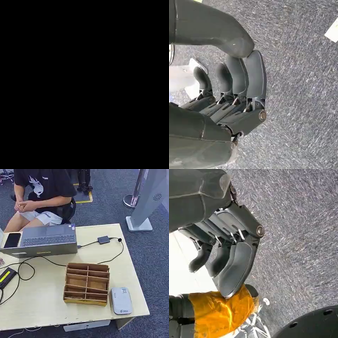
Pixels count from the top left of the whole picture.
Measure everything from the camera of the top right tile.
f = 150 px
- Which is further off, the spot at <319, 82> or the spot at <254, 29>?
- the spot at <254, 29>
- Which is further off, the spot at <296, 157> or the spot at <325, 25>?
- the spot at <296, 157>
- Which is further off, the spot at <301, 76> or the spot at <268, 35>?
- the spot at <268, 35>
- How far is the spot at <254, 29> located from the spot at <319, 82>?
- 43.1cm
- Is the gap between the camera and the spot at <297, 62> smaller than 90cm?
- yes
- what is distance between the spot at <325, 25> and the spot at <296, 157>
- 55.9cm
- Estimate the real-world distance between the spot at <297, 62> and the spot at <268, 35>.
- 20.9cm
